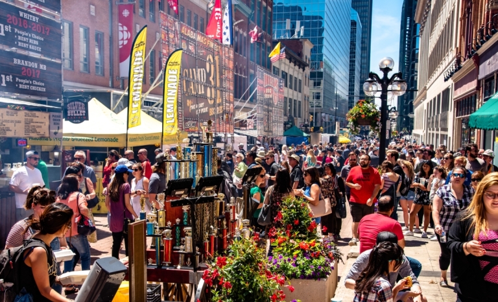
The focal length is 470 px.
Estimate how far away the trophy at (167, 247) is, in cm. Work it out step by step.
Endpoints: (167, 229), (167, 265)
Actual size ≈ 39.5 cm
Apparent size = 265 - 229 = 36 px
Distance from the camera = focal length × actual size / apparent size = 470 × 39.5 / 36 = 515.7 cm
